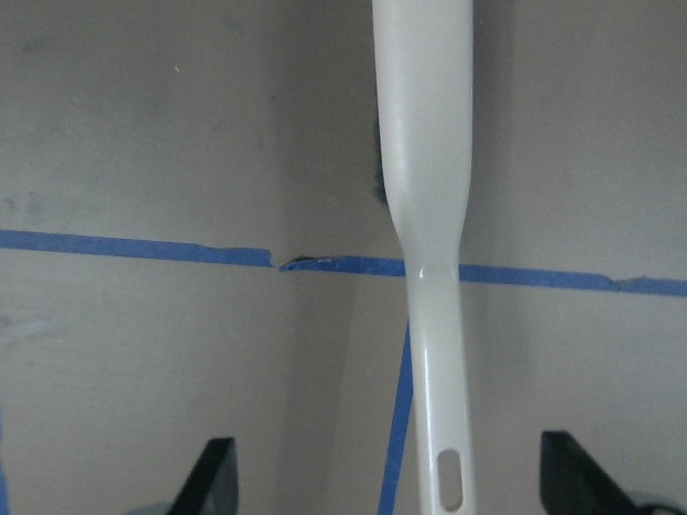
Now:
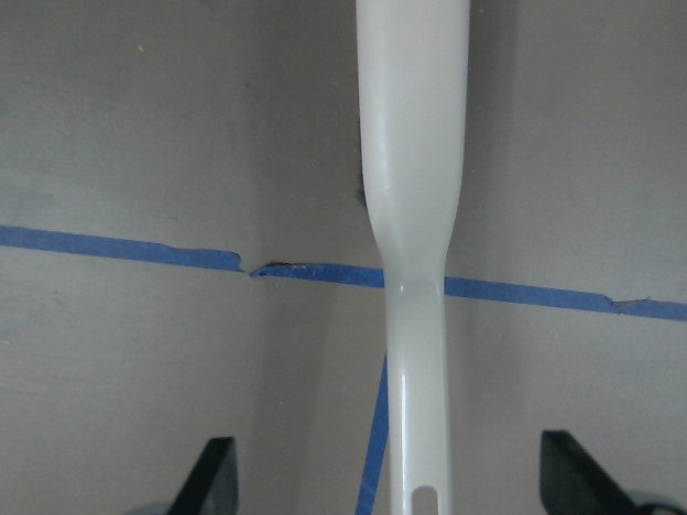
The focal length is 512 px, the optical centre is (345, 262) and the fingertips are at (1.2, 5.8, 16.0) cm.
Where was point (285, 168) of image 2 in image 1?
[309, 171]
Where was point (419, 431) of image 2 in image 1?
[445, 399]
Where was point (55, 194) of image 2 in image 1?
[102, 203]
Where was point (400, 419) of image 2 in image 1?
[423, 392]
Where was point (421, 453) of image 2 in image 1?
[448, 419]
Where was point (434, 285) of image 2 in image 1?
[452, 270]
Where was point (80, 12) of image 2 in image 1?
[122, 40]
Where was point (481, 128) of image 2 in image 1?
[485, 126]
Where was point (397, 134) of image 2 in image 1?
[414, 137]
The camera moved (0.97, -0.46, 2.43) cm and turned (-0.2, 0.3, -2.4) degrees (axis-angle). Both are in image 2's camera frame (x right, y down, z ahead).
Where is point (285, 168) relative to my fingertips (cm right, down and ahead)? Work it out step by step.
Match in image 1: (309, 171)
Lens distortion: small
With the camera's turn undone = (309, 171) rotated by (0.2, -0.3, 2.4) degrees = (310, 168)
Shift in x = 310 - 285 = 25 px
Pixels from centre = 310 - 345 = -35 px
Depth = (focal length * move right - pixels from centre * move ahead) / shift = (512 * 0.97 - (-35) * 2.43) / 25 = (496.64 - (-85.05)) / 25 = 581.69 / 25 = 23.3 cm
Right of the camera = (x - centre x) * depth / focal length = (285 - 345) * 23.3 / 512 = -2.7 cm
Down from the camera = (y - centre y) * depth / focal length = (168 - 262) * 23.3 / 512 = -4.3 cm
Offset = (right, down, depth) - fingertips = (-2.7, -4.3, 23.3) - (1.2, 5.8, 16.0) = (-3.9, -10.1, 7.3) cm
If I closed now, would that point be between the fingertips? no
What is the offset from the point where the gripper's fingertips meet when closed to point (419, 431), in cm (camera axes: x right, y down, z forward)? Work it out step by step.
Match in image 1: (445, 399)
Lens distortion: small
With the camera's turn undone = (445, 399) rotated by (0.2, -0.3, 2.4) degrees = (436, 401)
Shift in y = 401 - 431 = -30 px
Pixels from centre = 401 - 262 = 139 px
Depth = (focal length * move down - pixels from centre * move ahead) / shift = (512 * (-0.46) - 139 * 2.43) / (-30) = (-235.52 - 337.77) / (-30) = -573.29 / (-30) = 19.1 cm
Right of the camera = (x - centre x) * depth / focal length = (419 - 345) * 19.1 / 512 = 2.8 cm
Down from the camera = (y - centre y) * depth / focal length = (431 - 262) * 19.1 / 512 = 6.3 cm
Offset = (right, down, depth) - fingertips = (2.8, 6.3, 19.1) - (1.2, 5.8, 16.0) = (1.6, 0.5, 3.1) cm
If I closed now, would that point be between the fingertips? no
